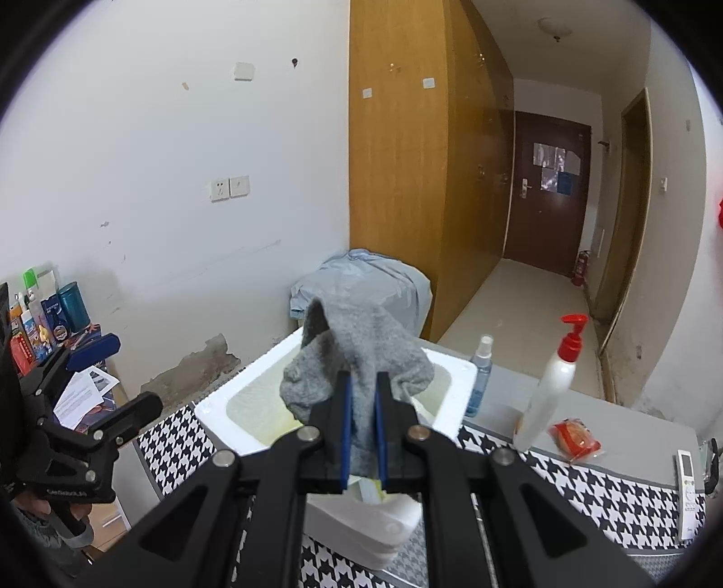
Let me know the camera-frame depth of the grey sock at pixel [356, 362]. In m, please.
0.110 metres
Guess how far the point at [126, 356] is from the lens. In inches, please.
29.9 inches
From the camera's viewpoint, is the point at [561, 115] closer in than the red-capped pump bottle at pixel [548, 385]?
No
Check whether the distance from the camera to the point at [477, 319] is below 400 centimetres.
Yes
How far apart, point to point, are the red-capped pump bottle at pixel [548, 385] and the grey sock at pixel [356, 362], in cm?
26.4 centimetres
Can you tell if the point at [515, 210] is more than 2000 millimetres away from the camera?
Yes
